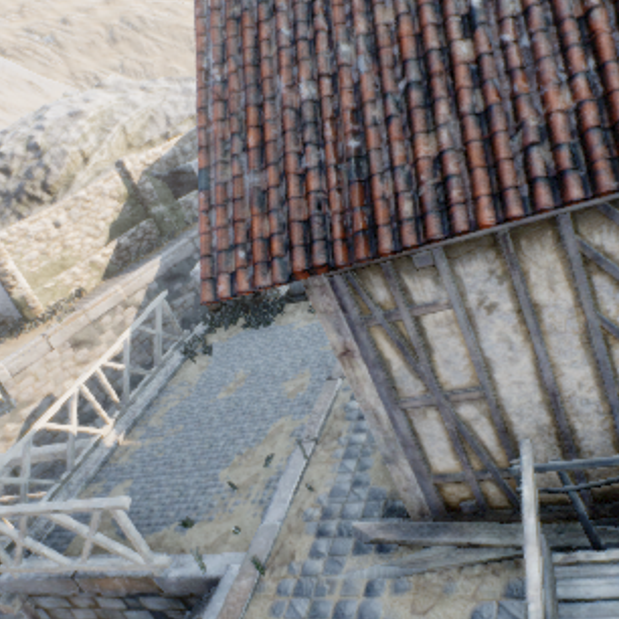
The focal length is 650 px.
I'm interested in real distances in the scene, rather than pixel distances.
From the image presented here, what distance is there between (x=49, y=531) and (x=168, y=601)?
2503 mm

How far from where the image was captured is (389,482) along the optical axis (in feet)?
23.7

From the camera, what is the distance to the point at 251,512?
7718 millimetres

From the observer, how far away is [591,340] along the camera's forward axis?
4.98 metres

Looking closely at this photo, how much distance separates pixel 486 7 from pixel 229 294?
9.84 feet

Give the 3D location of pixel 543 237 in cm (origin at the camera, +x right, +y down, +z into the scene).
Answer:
(163, -50, 470)

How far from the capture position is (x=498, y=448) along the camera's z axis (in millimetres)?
5735

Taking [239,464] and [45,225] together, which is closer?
[239,464]

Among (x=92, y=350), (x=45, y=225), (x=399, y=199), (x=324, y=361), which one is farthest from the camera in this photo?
(x=45, y=225)

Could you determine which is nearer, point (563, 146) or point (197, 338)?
point (563, 146)

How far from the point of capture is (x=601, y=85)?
447 centimetres

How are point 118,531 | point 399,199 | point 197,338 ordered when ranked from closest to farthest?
point 399,199, point 118,531, point 197,338

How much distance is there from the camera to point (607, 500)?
224 inches

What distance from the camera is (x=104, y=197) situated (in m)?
23.4

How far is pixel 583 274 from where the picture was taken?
4715 mm

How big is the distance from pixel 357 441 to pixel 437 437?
2.39 meters

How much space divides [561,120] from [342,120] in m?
1.70

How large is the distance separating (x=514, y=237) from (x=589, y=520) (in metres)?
2.36

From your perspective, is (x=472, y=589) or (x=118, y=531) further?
(x=118, y=531)

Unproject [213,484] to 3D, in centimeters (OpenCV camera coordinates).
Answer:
(-131, 236, 857)

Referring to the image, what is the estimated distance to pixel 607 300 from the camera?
4801mm

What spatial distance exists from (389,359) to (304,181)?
1.68 m

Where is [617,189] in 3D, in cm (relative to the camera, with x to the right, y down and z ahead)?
(194, -76, 426)
